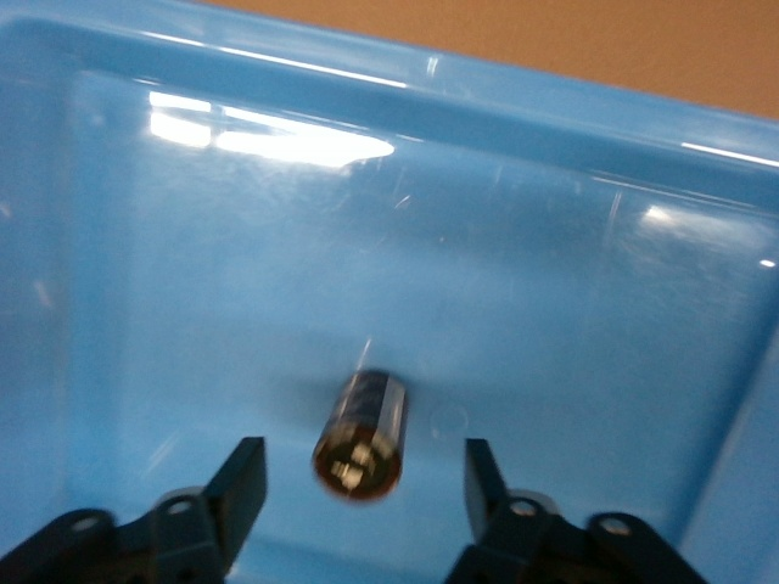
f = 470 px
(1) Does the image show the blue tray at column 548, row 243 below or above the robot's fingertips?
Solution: above
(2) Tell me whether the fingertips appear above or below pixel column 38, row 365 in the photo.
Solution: below
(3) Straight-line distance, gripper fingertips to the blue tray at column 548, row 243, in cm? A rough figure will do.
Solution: 11 cm
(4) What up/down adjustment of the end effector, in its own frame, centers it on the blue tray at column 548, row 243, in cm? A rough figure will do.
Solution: 8 cm up
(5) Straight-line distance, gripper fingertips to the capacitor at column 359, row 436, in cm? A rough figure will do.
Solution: 2 cm
